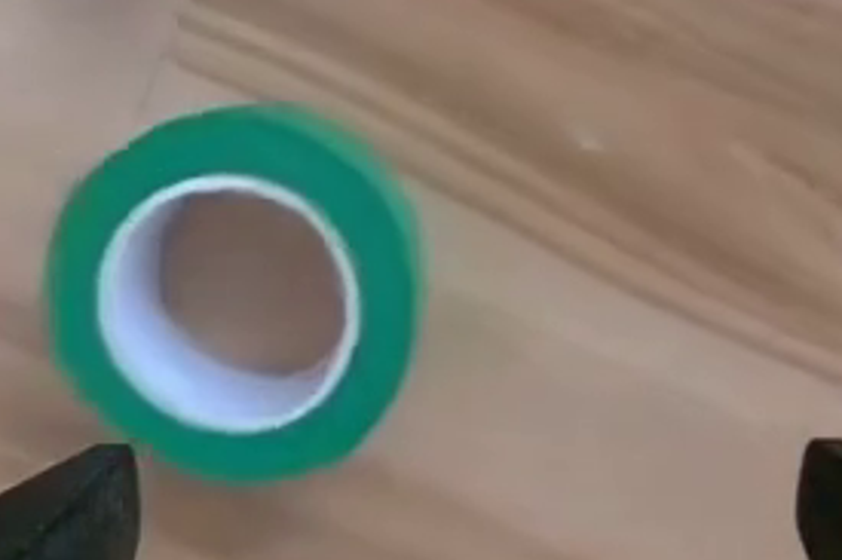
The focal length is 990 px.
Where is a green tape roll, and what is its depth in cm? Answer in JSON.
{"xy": [246, 426], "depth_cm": 16.5}
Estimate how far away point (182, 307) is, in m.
0.19
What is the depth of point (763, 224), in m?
0.18
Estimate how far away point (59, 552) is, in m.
0.08
